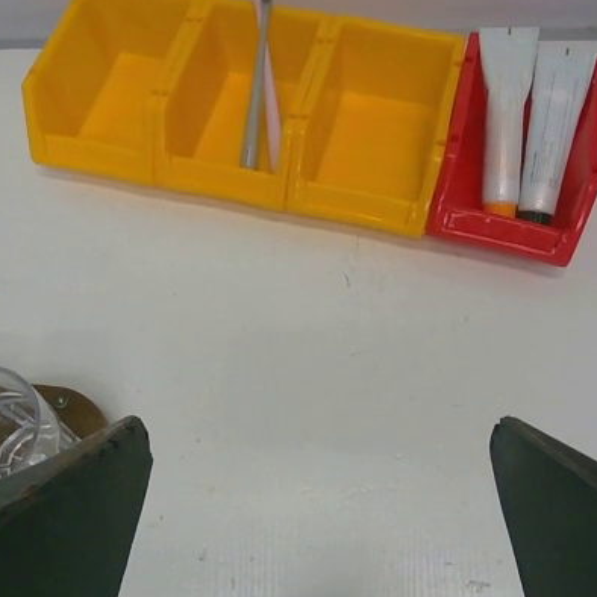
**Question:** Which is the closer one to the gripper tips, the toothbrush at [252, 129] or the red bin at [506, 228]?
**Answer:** red bin

